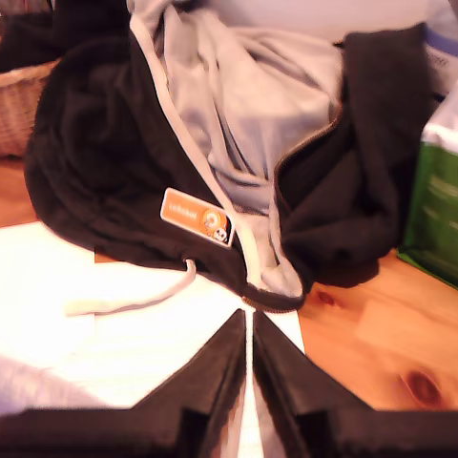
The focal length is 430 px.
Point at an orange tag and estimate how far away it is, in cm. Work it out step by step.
Position in the image: (196, 216)
Opposite edges: (192, 232), (206, 201)
Size in the image = sqrt((206 - 192)**2 + (232 - 201)**2) = 34 px
Physical size ~ 3.7 cm
Distance from the camera = focal length * physical size / size in the image = 430 * 3.7 / 34 = 46.8 cm
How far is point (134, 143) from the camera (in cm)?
49.5
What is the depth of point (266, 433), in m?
0.101
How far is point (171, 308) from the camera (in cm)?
39.0
